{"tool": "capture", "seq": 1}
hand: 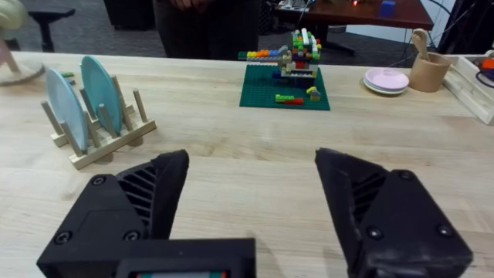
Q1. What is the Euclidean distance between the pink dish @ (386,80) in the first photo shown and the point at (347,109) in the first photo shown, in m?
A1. 0.124 m

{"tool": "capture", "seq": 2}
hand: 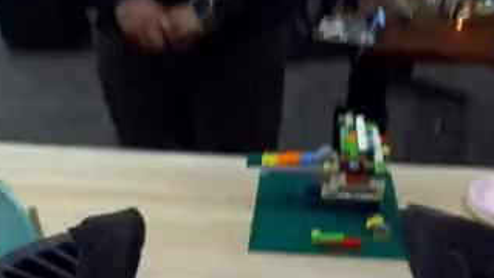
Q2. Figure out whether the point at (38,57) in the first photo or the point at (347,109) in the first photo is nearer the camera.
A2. The point at (347,109) in the first photo

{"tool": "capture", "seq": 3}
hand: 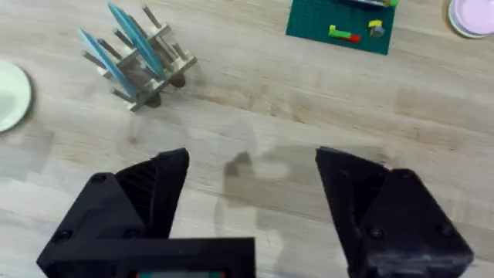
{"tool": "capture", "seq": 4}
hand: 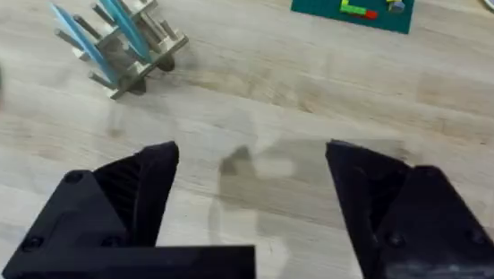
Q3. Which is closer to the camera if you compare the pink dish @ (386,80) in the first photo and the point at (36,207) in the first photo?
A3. The point at (36,207) in the first photo

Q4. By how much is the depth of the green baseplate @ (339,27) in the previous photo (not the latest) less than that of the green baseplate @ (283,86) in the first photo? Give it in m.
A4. 0.109 m

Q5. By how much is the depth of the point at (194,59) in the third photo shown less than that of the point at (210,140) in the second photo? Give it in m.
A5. 0.797 m

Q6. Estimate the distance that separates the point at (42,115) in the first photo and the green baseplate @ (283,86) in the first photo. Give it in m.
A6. 0.430 m

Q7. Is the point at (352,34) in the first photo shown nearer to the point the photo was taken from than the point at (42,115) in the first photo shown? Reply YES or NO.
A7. NO

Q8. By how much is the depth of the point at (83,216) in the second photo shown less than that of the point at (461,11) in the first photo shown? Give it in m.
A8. 1.372 m

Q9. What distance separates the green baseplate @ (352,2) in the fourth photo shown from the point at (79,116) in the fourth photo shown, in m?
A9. 0.396 m

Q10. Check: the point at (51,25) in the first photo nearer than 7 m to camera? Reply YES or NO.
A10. YES

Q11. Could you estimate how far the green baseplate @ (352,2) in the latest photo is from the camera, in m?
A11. 0.434 m

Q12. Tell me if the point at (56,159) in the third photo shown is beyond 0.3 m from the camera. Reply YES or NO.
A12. YES

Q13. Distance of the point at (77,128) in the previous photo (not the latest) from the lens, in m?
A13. 0.434 m

